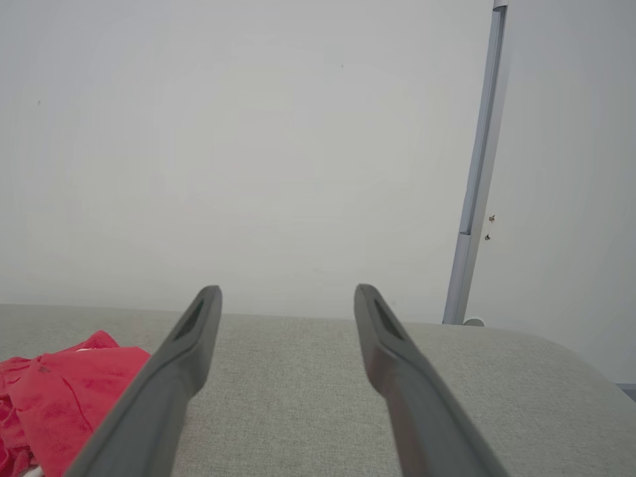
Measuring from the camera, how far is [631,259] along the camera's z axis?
0.681 m

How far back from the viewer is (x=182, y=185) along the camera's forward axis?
0.576m

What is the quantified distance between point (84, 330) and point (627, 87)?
0.952 m

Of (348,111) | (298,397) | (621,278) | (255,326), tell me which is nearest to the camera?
(298,397)

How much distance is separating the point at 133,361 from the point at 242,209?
1.208 ft

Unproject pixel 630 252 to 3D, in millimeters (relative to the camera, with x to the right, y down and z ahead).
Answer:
(594, 26, 677)

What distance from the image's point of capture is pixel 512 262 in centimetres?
67.7

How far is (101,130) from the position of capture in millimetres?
543

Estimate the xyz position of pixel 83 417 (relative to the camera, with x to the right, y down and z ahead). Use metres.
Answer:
(-0.154, 0.119, 0.199)

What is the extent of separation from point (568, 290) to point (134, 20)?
937 mm

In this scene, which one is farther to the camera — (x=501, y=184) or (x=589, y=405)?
(x=501, y=184)

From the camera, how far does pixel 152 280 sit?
62.1 cm

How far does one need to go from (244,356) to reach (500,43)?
2.064 ft

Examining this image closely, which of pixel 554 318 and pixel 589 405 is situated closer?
pixel 589 405

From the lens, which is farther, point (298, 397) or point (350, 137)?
point (350, 137)

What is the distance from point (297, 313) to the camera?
2.145ft

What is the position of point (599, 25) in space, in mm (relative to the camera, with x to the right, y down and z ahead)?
(463, -351, 568)

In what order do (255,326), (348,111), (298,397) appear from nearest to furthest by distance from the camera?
(298,397) → (255,326) → (348,111)

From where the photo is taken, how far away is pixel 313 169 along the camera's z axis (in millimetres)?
582

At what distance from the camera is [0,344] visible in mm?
382

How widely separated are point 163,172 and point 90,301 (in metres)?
0.317

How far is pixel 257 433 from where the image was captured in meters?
0.282

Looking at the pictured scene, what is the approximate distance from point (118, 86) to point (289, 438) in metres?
0.592
